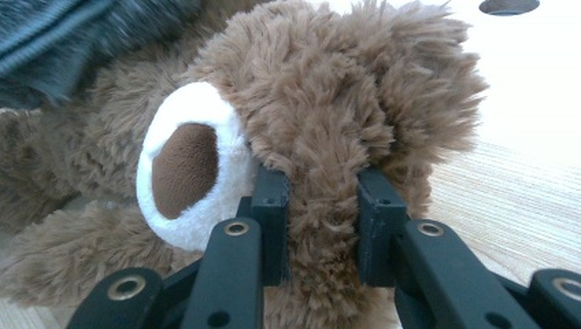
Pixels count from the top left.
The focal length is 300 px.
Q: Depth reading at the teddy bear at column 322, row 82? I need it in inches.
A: The teddy bear at column 322, row 82 sits about 3.4 inches away.
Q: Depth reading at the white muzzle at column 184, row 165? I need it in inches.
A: The white muzzle at column 184, row 165 sits about 3.8 inches away.
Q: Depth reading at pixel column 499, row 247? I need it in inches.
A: Pixel column 499, row 247 sits about 5.5 inches away.
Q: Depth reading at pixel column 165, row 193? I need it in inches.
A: Pixel column 165, row 193 sits about 3.8 inches away.
